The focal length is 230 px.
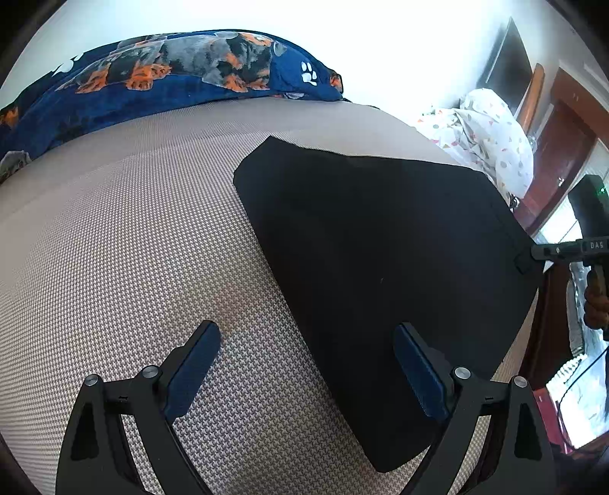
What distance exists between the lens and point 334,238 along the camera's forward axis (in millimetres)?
141

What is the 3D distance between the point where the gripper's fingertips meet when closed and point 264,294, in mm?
28

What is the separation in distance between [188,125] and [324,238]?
0.915 ft

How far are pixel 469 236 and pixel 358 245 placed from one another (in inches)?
4.91

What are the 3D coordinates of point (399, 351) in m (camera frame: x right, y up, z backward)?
(0.045, -0.044, -0.098)

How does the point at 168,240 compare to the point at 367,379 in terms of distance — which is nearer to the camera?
the point at 367,379

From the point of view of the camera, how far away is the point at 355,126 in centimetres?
39.4

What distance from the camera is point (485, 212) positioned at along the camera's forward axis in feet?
0.679

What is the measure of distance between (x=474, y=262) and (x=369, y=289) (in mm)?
115

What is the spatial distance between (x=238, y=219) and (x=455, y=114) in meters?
1.076

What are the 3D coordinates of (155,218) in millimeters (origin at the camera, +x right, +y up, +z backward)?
(-116, 30, -152)

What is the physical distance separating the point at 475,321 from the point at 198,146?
12.44 inches

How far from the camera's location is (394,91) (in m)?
0.665

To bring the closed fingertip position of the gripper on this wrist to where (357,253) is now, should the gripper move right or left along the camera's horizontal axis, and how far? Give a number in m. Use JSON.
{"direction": "right", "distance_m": 0.032}

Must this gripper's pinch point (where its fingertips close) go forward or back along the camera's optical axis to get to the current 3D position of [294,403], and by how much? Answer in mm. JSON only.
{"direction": "back", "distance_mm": 28}

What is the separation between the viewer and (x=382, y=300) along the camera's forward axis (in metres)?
0.124

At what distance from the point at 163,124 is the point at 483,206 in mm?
443

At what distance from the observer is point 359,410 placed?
93mm

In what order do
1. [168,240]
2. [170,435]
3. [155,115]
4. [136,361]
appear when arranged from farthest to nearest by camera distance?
[155,115] → [168,240] → [136,361] → [170,435]

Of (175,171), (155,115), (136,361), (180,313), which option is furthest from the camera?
(155,115)

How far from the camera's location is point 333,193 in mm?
160

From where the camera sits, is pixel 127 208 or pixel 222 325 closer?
pixel 222 325

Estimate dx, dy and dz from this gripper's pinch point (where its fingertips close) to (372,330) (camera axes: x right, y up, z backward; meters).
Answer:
(0.035, -0.003, 0.017)

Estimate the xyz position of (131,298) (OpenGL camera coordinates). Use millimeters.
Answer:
(-105, -25, -111)

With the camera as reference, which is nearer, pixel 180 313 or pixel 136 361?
pixel 136 361

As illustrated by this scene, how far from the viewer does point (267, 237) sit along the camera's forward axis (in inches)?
5.93

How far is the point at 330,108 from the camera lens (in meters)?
0.442
